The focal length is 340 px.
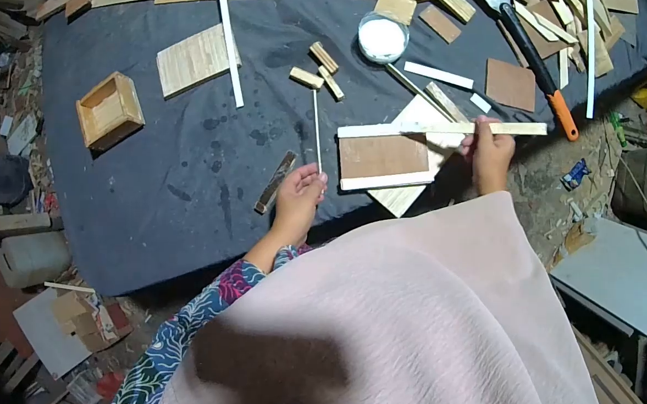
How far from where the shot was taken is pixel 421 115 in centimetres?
57.4

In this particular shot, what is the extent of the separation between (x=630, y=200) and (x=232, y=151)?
1644 mm

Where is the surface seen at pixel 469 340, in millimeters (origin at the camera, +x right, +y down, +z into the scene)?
(103, 105, 216)

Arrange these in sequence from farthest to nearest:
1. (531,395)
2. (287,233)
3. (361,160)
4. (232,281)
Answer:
(361,160) > (287,233) > (232,281) > (531,395)

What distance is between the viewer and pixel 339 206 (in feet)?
1.91

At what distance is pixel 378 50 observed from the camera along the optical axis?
0.53 meters

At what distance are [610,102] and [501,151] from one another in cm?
146.9

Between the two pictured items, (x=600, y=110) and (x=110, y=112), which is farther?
(x=600, y=110)

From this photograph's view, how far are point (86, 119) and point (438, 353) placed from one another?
0.72m

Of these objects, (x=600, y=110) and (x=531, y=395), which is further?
(x=600, y=110)

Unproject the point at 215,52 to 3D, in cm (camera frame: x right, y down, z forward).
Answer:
(-20.6, -27.4, 56.6)

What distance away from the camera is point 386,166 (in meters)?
0.55

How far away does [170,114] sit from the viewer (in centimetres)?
58.7

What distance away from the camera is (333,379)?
0.21 meters

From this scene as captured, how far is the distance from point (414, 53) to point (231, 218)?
1.464 feet

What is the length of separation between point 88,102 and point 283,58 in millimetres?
418

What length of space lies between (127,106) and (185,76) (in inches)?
5.07

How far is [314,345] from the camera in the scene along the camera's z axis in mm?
224

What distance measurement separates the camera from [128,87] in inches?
21.65

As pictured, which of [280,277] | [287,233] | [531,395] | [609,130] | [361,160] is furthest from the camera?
[609,130]

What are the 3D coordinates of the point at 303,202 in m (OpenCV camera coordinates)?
(-0.027, 0.001, 0.460)

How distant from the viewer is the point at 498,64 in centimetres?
54.9

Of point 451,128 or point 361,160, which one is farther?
point 361,160
